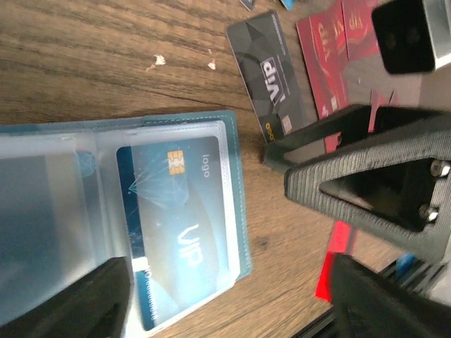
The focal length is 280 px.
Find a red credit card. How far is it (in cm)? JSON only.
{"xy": [361, 36], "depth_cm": 27.8}
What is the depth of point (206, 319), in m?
0.164
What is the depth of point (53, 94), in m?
0.107
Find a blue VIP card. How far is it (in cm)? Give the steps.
Position in the image: (171, 179)
Opposite edges: (166, 141), (187, 308)
Size in pixels = √((187 − 166)² + (308 − 141)²) = 168 px
True size ≈ 8.5 cm
Distance = focal length × true size ÷ size in pixels = 280 × 8.5 ÷ 168 = 14.2 cm
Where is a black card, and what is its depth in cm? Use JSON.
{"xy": [257, 41], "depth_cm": 18.0}
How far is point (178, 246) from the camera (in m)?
0.134
